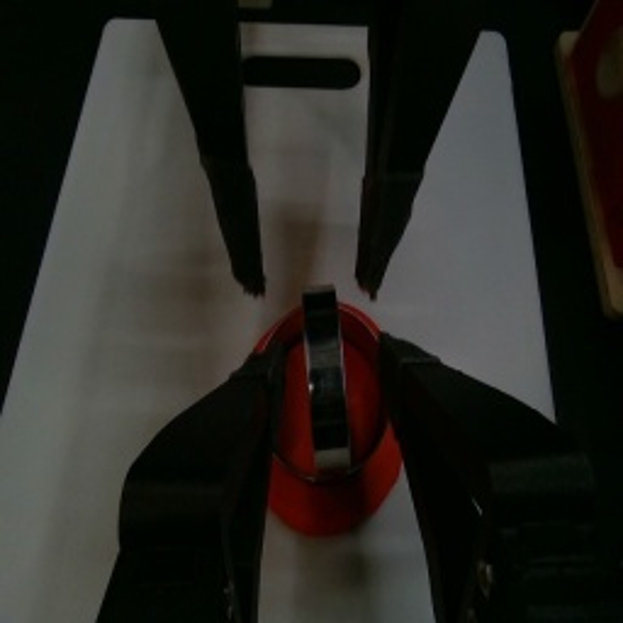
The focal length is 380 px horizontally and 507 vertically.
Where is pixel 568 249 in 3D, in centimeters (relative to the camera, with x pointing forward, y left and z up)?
(21.0, -14.5, 2.6)

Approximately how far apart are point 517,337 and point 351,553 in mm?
117

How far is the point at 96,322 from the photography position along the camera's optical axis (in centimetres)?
20.3

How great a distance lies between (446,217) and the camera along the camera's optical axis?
21.7cm

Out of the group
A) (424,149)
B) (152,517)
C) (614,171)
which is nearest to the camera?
(152,517)

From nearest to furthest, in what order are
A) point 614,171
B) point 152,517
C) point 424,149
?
point 152,517, point 424,149, point 614,171

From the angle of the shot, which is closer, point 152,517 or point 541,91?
point 152,517

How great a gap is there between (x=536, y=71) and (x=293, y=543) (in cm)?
26.1

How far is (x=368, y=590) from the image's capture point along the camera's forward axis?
0.540ft

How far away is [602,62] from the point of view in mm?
204

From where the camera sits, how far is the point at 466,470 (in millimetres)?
80

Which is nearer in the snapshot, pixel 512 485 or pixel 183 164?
pixel 512 485

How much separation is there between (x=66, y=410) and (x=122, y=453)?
35 mm

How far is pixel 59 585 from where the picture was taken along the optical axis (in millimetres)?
168

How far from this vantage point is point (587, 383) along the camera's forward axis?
19.0 cm

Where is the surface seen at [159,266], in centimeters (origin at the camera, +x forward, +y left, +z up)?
(21.2, 8.3, 1.9)

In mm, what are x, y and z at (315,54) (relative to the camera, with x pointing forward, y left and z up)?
(253, -4, 129)

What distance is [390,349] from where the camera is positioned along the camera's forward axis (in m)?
0.129

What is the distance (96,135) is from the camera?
23.8 centimetres

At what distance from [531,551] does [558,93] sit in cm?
25.0

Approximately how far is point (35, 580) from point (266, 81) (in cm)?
23.7

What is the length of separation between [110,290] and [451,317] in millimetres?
185

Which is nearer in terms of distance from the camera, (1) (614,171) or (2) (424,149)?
(2) (424,149)
